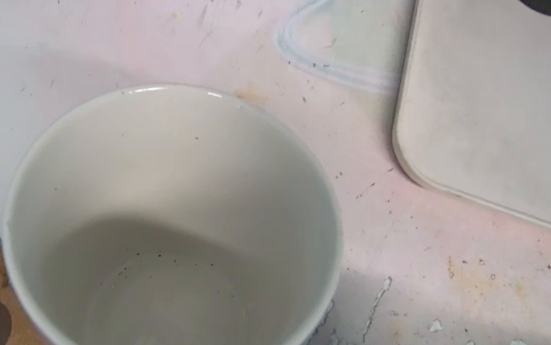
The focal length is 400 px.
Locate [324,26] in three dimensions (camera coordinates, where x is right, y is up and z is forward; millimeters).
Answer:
(32, 99, 334)

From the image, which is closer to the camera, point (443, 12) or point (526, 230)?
point (526, 230)

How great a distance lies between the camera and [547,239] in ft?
1.02

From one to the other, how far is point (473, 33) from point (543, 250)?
16.0cm

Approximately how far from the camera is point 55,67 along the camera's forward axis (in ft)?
0.86

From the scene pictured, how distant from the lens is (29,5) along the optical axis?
275 millimetres

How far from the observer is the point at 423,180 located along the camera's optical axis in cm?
29.3

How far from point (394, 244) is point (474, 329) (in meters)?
0.07

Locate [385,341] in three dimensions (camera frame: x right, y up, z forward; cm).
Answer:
(6.5, -9.7, 25.1)

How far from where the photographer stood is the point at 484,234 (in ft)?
0.98

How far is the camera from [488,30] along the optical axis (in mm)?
369

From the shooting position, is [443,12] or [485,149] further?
[443,12]

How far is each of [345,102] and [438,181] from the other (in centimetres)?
8.0

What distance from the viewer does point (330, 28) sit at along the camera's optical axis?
1.098ft

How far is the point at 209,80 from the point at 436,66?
171mm

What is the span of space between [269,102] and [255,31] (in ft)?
0.18

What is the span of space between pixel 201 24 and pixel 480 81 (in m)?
0.21

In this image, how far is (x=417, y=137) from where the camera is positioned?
0.31 meters

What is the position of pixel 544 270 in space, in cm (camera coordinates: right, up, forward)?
(17.4, -6.4, 30.1)

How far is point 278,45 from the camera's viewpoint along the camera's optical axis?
31.7 cm
